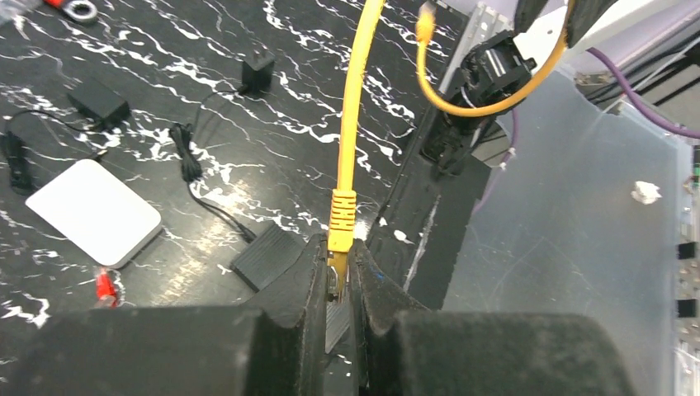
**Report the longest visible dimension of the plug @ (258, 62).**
0.06 metres

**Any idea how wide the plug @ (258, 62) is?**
0.04 metres

